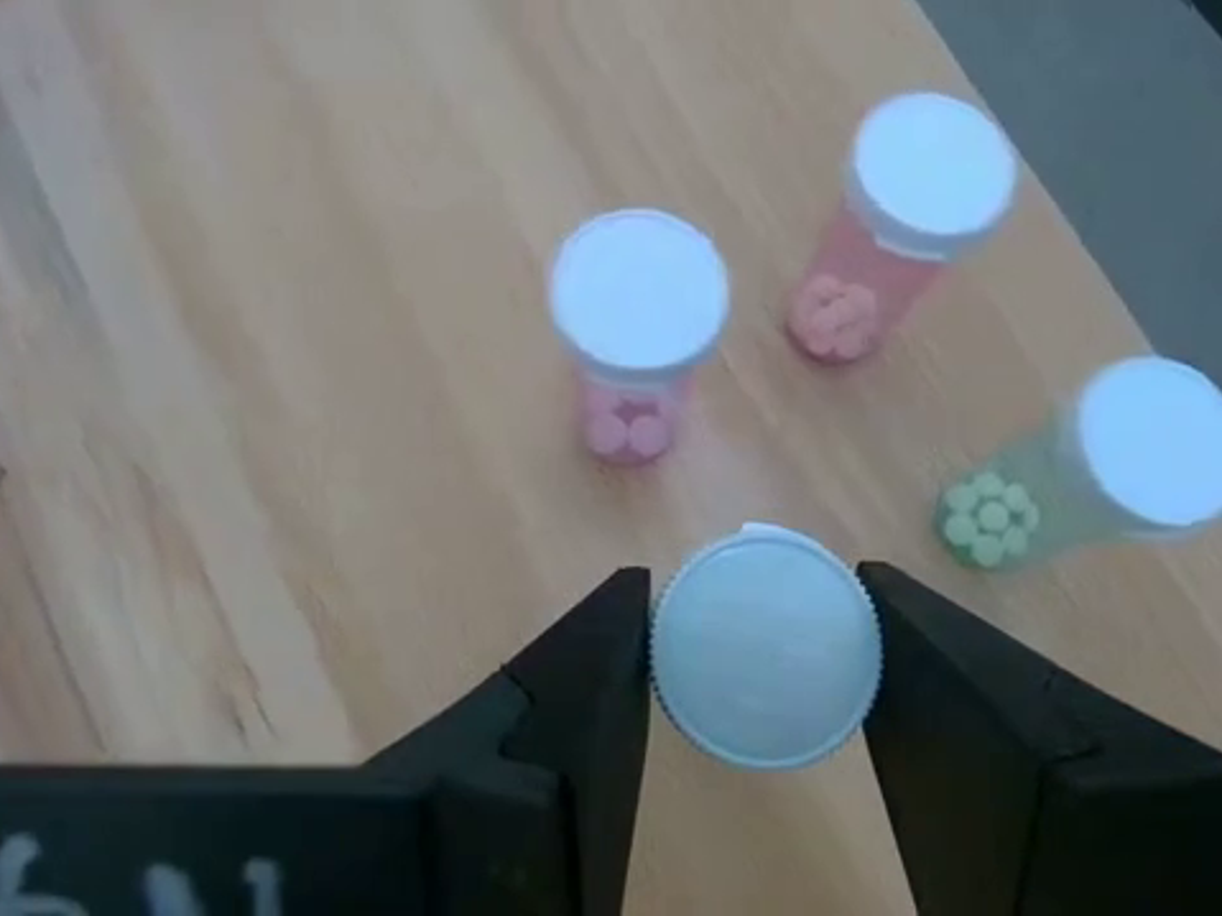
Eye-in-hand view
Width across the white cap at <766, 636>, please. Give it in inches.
Roughly 1.0 inches.

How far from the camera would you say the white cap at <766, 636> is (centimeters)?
Roughly 8.9 centimeters.

